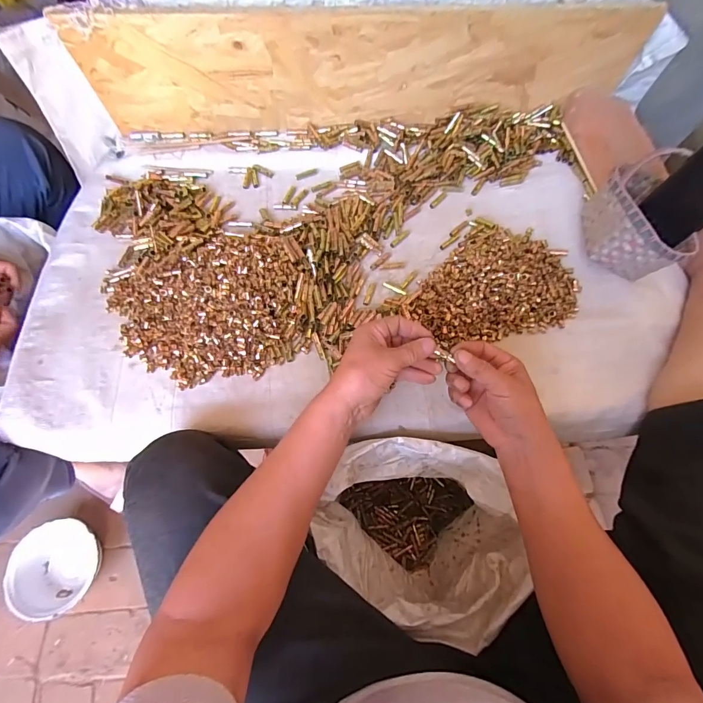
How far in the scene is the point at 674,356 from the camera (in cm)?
49.5

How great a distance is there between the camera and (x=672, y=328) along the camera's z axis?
1.713ft

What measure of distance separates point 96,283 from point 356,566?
0.566 m

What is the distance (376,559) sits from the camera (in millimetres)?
556

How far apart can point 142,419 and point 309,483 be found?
0.270 m

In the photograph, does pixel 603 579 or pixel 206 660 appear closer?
pixel 206 660

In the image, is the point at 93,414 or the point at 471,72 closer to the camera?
the point at 93,414

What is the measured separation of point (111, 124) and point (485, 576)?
1.006 meters

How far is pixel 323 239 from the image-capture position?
589mm

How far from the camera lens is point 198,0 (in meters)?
0.566

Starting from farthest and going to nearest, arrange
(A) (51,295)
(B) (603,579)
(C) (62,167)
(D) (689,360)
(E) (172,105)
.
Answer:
(C) (62,167) > (E) (172,105) > (A) (51,295) > (D) (689,360) > (B) (603,579)

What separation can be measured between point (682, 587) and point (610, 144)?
2.170ft

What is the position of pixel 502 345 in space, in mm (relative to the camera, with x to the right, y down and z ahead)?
(218, -8, 533)

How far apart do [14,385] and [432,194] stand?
2.272 feet

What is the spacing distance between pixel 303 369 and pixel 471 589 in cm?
40.6

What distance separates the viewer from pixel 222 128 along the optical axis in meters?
0.715

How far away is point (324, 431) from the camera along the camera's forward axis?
14.83 inches

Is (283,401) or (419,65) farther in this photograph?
(419,65)

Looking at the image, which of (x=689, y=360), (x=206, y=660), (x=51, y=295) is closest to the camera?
(x=206, y=660)

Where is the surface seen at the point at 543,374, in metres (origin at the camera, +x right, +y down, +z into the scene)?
(0.267, 0.033, 0.513)

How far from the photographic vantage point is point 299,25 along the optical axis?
557 millimetres

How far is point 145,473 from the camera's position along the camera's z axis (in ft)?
1.259

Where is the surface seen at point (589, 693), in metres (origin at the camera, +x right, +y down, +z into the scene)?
(0.211, 0.303, 0.321)
